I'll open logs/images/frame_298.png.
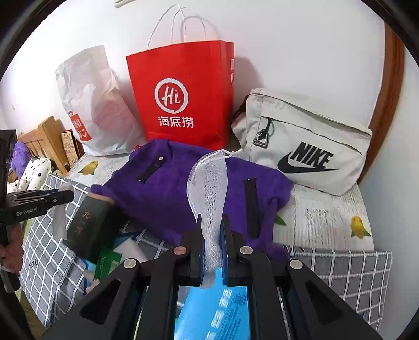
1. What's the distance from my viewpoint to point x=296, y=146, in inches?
I'd say 11.3 inches.
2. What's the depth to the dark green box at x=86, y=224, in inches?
Maybe 7.9 inches.
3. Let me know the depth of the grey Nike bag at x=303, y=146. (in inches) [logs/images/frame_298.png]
Maybe 11.1 inches.
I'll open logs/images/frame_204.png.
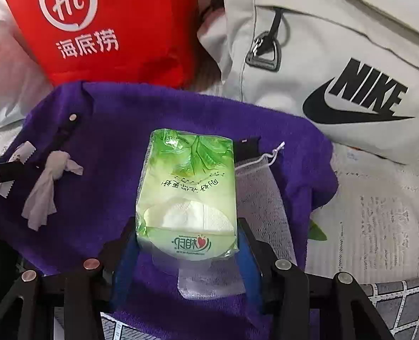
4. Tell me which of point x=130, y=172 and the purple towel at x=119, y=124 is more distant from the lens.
Looks like the purple towel at x=119, y=124.
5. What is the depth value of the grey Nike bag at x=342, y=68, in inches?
It's 6.1 inches away.
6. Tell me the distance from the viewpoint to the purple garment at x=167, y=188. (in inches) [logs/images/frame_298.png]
Maybe 13.0 inches.
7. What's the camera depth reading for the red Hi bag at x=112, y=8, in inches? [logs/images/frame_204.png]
It's roughly 6.1 inches from the lens.
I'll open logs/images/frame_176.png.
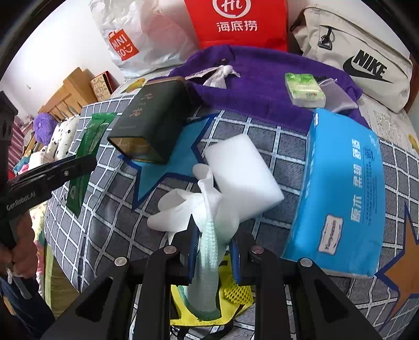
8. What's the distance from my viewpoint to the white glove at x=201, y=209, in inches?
4.0 inches or so.
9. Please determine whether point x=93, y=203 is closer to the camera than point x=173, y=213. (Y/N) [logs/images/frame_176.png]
N.
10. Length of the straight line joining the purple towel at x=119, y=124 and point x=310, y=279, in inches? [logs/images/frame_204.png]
About 9.4 inches, straight-line.
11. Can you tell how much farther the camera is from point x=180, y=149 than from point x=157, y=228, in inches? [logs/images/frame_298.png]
Depth difference is 6.2 inches.
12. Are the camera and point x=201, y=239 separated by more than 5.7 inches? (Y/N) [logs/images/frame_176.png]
N.
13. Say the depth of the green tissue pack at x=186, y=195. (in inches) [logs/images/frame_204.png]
Somewhere near 4.5 inches.
